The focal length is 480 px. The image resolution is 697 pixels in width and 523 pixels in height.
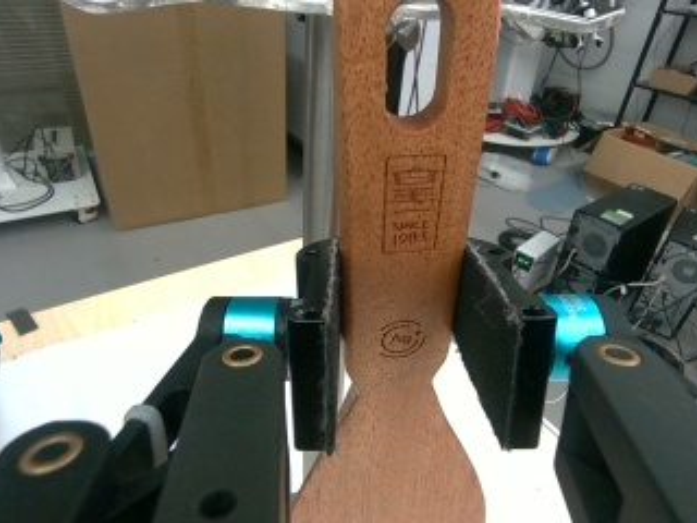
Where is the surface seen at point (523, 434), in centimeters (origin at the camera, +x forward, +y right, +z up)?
(7.8, 2.9, -2.8)

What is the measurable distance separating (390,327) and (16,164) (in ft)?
8.470

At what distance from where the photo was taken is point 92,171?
2.224 m

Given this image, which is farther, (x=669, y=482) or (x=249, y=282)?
(x=249, y=282)

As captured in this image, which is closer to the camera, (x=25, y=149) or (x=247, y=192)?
(x=247, y=192)

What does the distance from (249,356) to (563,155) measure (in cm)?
322.2

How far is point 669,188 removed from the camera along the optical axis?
212.9 centimetres

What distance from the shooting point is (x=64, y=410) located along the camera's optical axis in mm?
463

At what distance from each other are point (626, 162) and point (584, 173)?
1.366ft

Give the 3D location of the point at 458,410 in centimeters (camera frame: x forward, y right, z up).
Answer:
(49.0, 11.4, -15.5)

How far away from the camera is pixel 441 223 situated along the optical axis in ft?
0.287

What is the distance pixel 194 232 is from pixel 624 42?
8.995 ft

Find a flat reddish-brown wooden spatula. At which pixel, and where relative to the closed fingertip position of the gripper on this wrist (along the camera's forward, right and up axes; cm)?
(417, 271), offset (-2.2, 0.4, 0.5)

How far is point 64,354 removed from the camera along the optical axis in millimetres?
524

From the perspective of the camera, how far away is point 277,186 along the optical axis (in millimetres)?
2143

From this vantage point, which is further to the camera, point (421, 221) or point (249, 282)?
point (249, 282)

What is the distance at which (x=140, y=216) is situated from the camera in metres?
1.930

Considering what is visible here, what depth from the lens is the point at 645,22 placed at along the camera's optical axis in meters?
2.715
